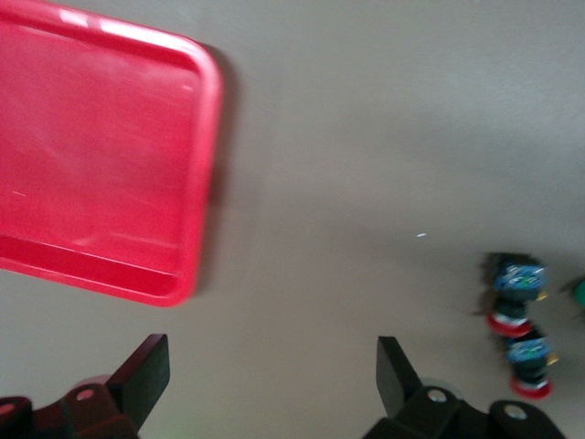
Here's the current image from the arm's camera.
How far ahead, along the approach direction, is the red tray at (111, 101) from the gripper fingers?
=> about 17.7 centimetres
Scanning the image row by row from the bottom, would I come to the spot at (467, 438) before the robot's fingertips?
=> yes
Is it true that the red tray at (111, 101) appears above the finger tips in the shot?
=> yes
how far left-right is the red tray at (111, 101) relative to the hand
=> left: 16.2 centimetres
